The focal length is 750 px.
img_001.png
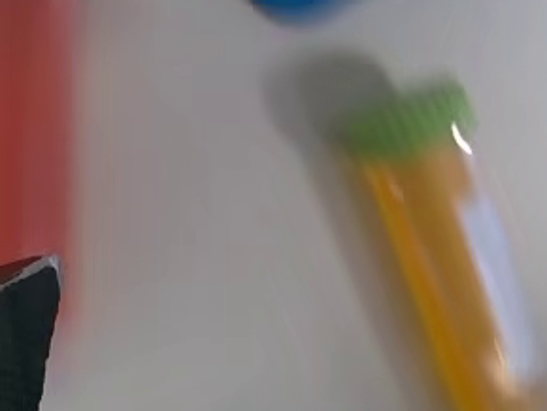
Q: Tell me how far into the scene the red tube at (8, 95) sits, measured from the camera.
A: It's 15.1cm away.
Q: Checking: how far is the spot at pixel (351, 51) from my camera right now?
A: It's 20.9cm away.
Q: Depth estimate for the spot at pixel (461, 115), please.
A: Around 19.4cm.
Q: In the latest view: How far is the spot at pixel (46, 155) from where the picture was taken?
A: Roughly 15.7cm from the viewpoint.
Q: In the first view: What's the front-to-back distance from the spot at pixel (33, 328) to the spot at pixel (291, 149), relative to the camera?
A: I'd say 11.3cm.
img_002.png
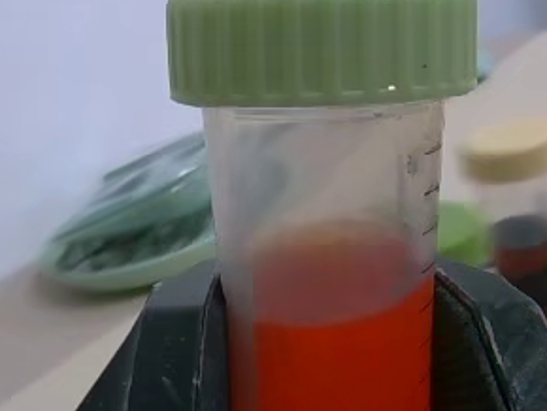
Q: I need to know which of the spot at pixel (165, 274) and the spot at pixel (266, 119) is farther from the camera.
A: My answer is the spot at pixel (165, 274).
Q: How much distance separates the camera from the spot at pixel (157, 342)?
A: It's roughly 7.4cm from the lens.
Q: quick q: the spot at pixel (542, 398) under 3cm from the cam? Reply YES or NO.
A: NO
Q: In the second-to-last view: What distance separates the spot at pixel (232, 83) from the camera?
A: It's 19.5cm away.
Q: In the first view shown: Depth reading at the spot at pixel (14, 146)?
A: Somewhere near 15.2cm.
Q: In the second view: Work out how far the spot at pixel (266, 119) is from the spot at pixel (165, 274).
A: Around 45.6cm.
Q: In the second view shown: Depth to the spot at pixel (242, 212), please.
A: Roughly 7.8cm.
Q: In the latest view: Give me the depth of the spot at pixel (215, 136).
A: Somewhere near 7.8cm.
